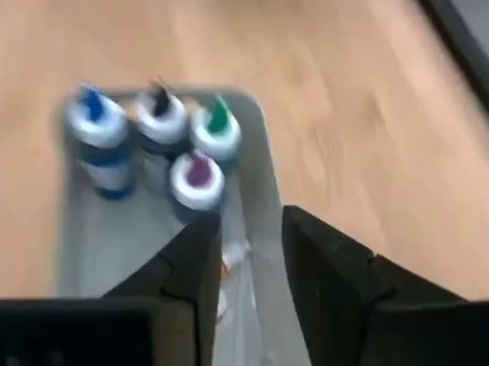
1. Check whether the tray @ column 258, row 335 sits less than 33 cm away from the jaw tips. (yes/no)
yes
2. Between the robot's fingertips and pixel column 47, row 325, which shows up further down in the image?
pixel column 47, row 325
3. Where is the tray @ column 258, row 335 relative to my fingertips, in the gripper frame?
2.0 cm right, 15.5 cm down, 10.9 cm forward
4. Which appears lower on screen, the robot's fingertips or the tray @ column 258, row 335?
the tray @ column 258, row 335
